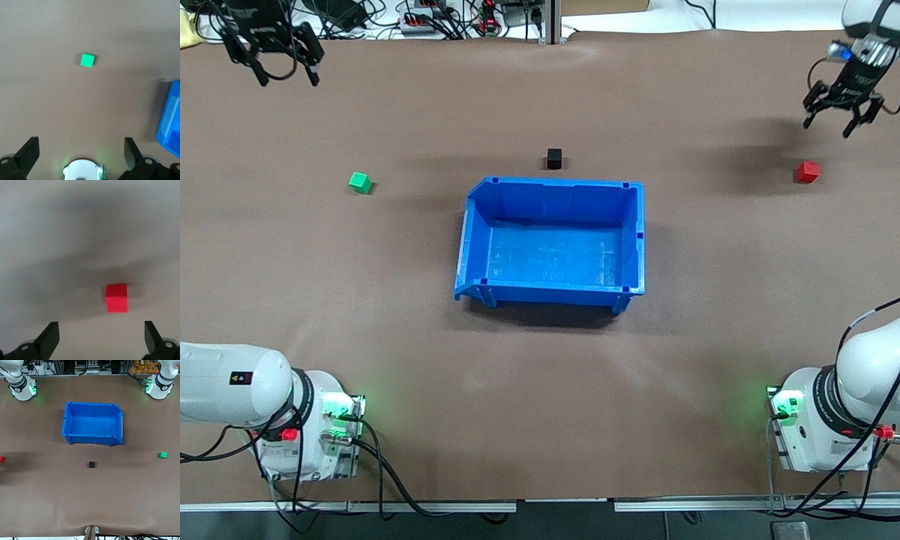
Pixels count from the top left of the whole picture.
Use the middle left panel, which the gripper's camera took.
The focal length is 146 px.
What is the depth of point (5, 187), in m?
0.197
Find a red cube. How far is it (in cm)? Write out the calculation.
Pixel: (116, 298)
Opposite edges: (115, 284), (117, 312)
Size in pixels = sqrt((117 - 115)^2 + (312 - 284)^2) = 28 px
Real size: about 4.9 cm
Distance = focal length * real size / size in pixels = 146 * 4.9 / 28 = 25.6 cm
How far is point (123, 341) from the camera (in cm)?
33.9
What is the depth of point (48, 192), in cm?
19.6
